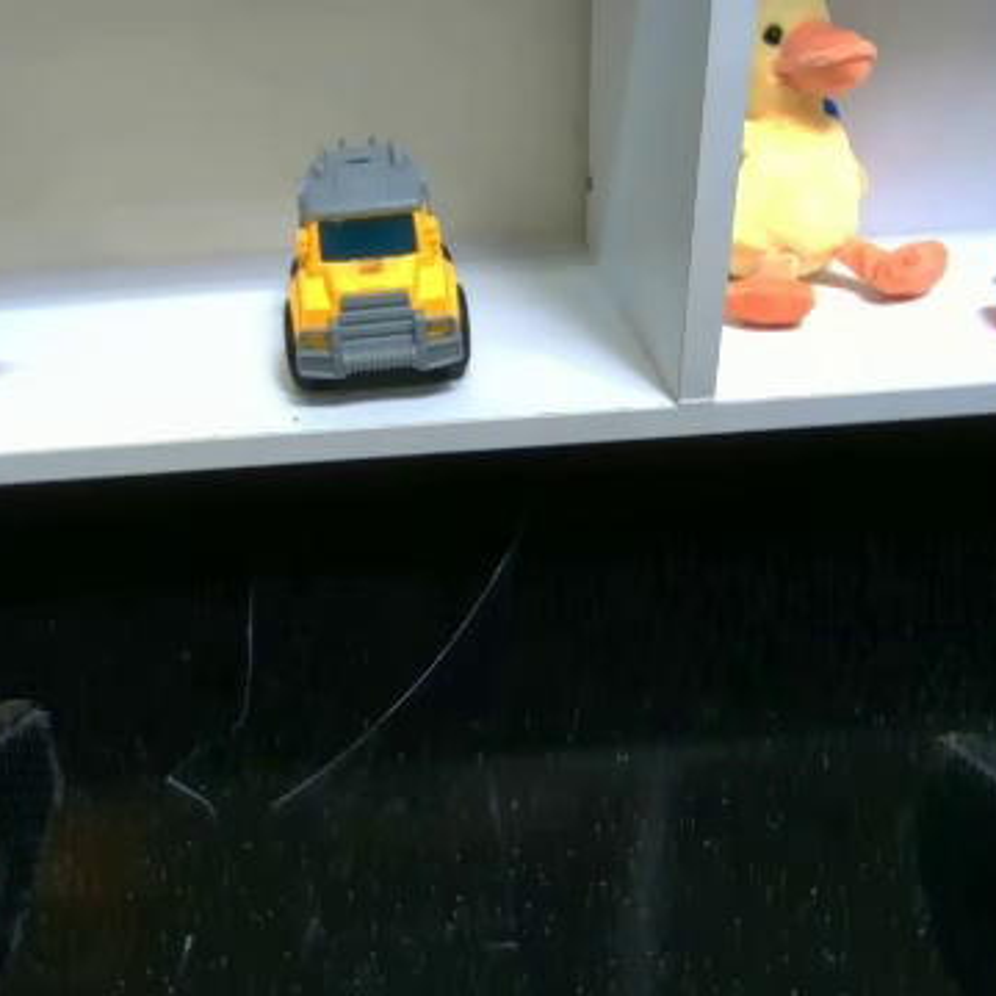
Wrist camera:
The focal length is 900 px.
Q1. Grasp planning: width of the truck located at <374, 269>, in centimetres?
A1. About 5.7 cm.

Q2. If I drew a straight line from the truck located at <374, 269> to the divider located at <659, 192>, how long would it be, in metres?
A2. About 0.101 m.

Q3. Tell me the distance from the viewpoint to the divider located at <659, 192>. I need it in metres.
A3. About 0.306 m.

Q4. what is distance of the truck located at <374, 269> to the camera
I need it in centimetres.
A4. About 30.7 cm.

